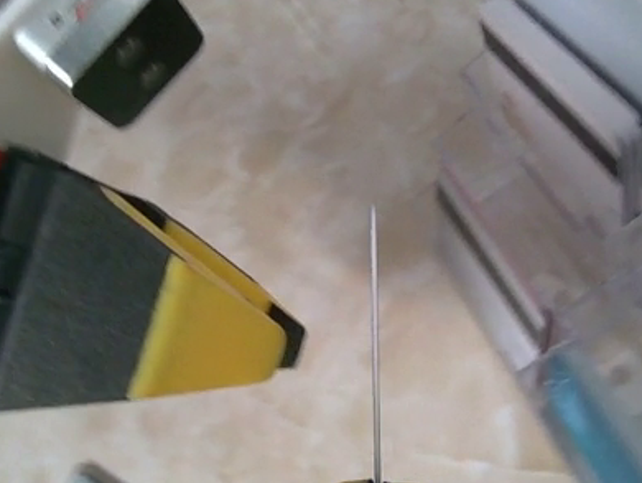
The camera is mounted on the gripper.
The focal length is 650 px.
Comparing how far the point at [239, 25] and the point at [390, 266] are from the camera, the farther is the point at [239, 25].
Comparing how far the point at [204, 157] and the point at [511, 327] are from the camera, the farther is the point at [204, 157].
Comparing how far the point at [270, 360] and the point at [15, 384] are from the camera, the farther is the point at [270, 360].
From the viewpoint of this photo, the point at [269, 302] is 0.214 meters away.
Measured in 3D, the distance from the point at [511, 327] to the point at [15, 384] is 0.166 meters.
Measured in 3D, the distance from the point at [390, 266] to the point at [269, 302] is 0.121 meters.
